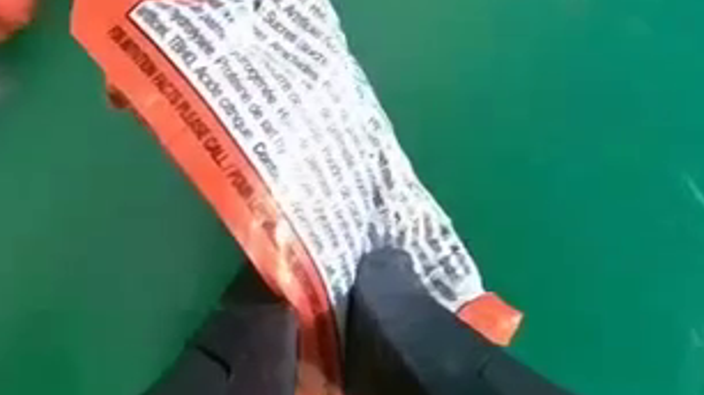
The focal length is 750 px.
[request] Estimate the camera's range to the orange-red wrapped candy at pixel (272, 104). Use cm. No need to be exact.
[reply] 9 cm
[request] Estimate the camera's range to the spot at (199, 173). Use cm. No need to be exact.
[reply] 9 cm
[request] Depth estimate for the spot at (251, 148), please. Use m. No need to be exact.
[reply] 0.09 m
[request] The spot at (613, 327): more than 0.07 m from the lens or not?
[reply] Yes
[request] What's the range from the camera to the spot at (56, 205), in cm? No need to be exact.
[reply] 11 cm
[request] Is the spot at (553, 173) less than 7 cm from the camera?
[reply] No
